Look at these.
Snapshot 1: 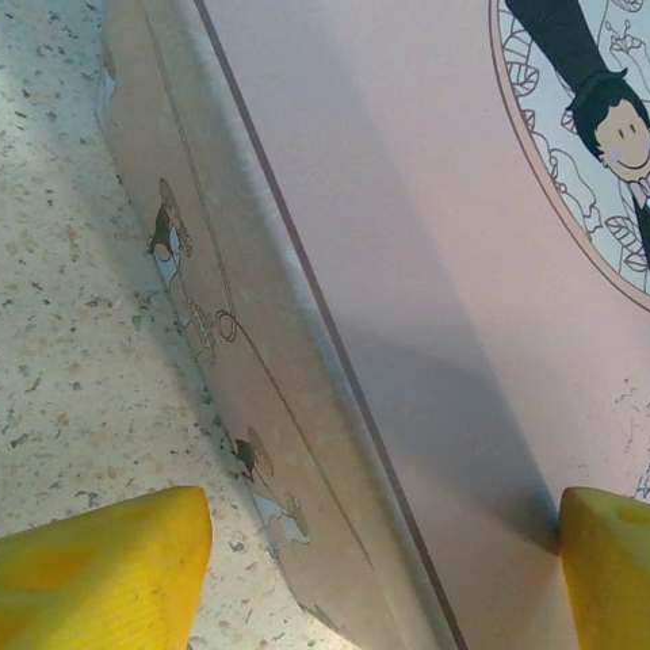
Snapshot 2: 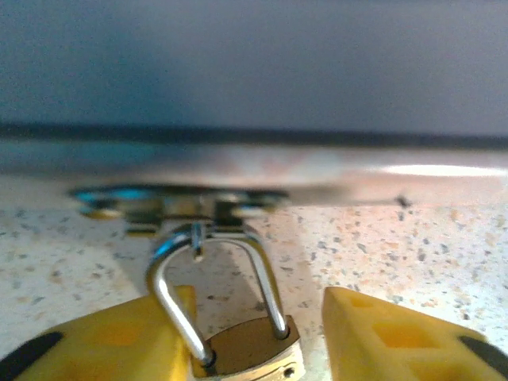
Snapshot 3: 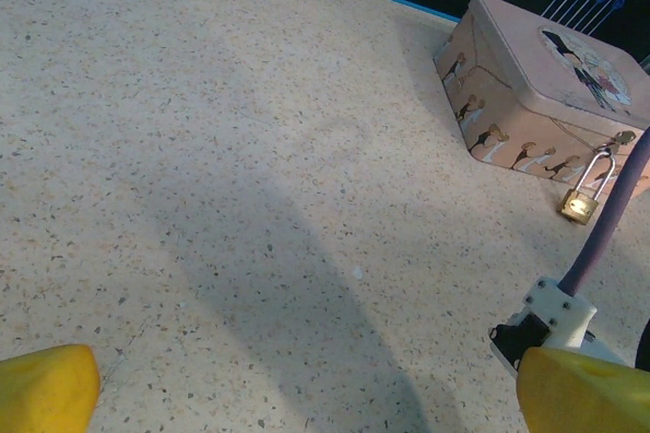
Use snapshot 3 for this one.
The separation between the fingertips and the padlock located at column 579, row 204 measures 421mm.
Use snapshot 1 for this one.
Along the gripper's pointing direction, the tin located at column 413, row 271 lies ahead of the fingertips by 17mm.
